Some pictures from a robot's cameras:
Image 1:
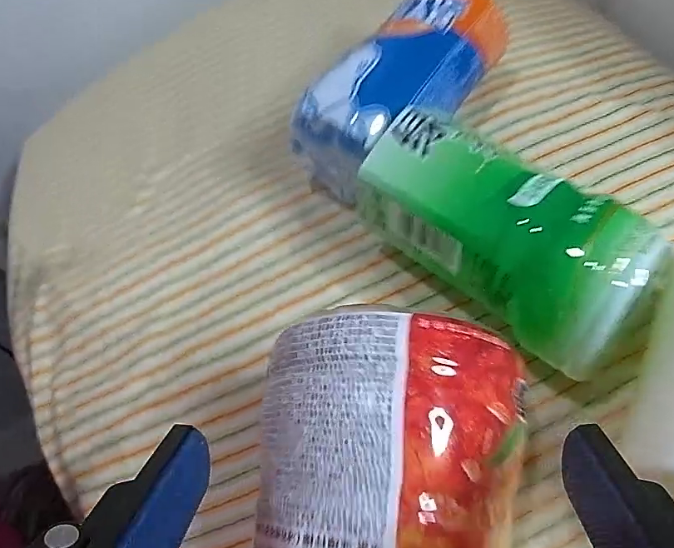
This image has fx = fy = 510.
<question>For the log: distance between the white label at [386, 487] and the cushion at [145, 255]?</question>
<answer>21.1 centimetres</answer>
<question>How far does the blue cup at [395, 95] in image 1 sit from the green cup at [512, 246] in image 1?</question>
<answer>8.8 centimetres</answer>
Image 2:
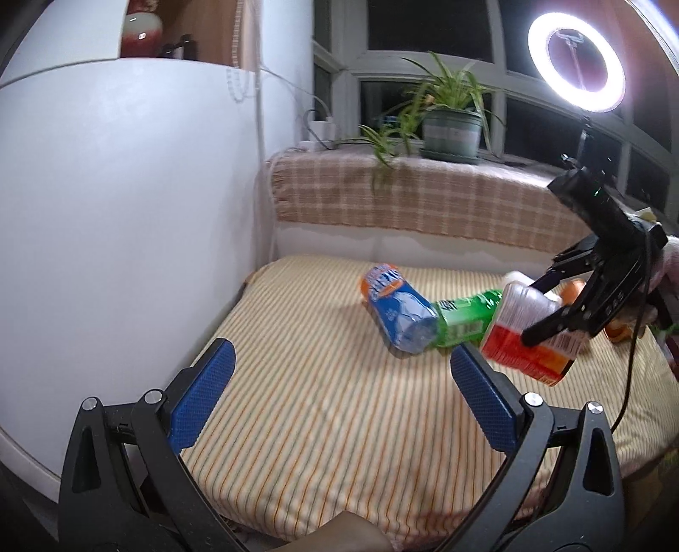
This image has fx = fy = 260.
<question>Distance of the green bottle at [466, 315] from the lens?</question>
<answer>28.4 centimetres</answer>
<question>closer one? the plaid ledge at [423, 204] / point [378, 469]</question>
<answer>point [378, 469]</answer>
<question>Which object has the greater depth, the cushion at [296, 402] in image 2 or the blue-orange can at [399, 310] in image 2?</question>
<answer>the blue-orange can</answer>
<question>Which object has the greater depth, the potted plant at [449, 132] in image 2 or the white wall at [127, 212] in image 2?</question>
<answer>the potted plant</answer>
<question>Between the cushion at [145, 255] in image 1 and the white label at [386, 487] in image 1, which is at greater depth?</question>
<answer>the cushion</answer>
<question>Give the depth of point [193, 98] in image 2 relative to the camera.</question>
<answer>27.6 centimetres</answer>
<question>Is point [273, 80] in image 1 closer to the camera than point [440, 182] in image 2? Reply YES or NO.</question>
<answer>YES</answer>
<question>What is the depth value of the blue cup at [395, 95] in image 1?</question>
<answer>21.1 centimetres</answer>
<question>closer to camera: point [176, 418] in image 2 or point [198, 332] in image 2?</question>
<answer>point [176, 418] in image 2</answer>
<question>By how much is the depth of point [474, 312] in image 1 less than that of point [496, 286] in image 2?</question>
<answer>21.1 centimetres</answer>
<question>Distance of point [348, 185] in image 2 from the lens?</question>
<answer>47.1 centimetres</answer>
